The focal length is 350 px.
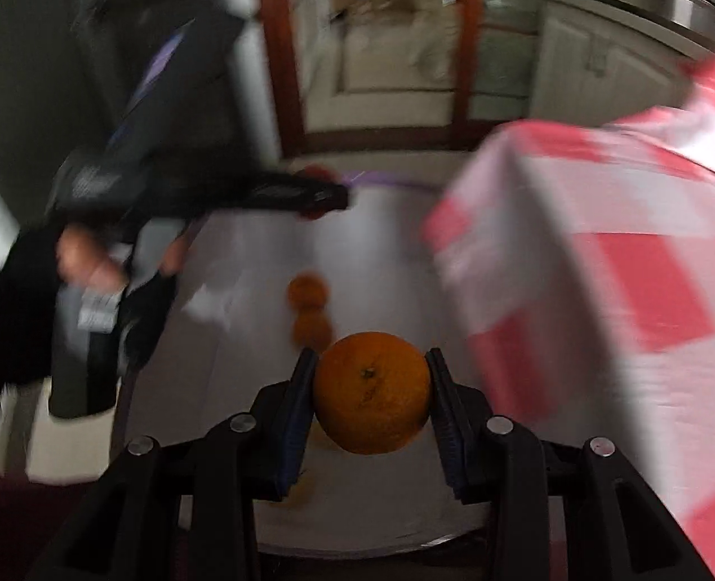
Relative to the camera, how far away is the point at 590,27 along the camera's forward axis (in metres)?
0.593

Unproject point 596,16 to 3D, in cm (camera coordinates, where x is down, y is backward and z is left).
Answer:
(-74.0, -54.7, -64.7)

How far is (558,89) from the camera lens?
0.849 meters

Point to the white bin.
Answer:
(397, 492)

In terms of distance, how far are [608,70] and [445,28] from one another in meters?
0.721

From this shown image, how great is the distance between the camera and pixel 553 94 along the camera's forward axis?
882 millimetres

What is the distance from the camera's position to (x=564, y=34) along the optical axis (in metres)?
0.714

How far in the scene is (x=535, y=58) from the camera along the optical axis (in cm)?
99.9

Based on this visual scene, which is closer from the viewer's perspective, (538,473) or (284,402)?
(538,473)

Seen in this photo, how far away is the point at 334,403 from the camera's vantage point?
0.305ft

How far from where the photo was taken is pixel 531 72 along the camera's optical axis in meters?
1.056

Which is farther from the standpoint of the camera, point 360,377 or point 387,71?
point 387,71

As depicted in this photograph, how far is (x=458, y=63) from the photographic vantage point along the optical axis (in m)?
1.097

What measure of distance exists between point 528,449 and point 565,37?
120.5cm

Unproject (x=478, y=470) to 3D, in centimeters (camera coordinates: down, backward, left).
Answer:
(3.8, -6.3, -2.5)

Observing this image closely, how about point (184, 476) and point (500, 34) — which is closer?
point (184, 476)

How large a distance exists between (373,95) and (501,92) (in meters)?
0.552

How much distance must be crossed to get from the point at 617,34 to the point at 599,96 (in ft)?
0.667
